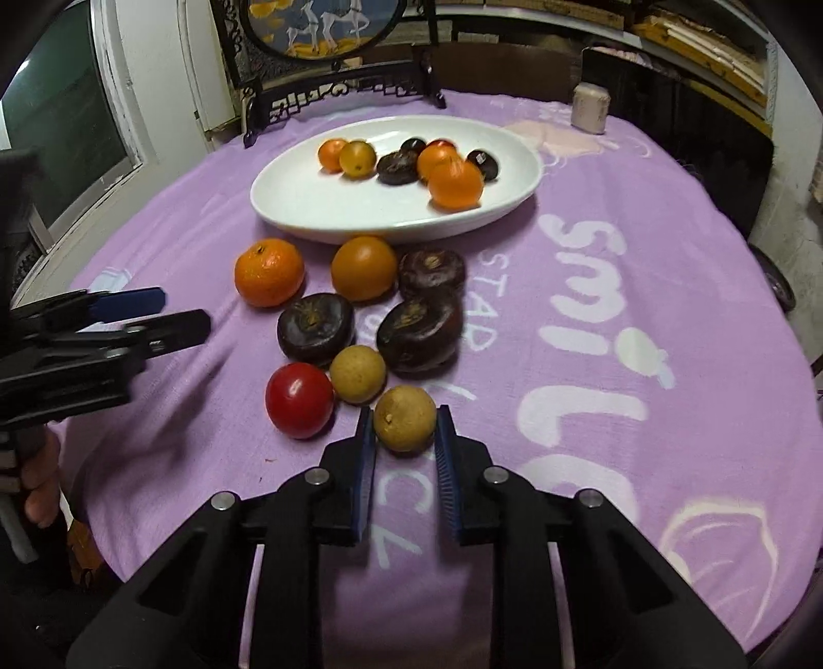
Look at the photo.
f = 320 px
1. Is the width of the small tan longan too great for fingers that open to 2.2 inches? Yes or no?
No.
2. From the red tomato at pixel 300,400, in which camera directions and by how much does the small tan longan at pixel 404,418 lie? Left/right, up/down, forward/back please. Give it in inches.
right: 1.6, down: 0.1 and back: 0.5
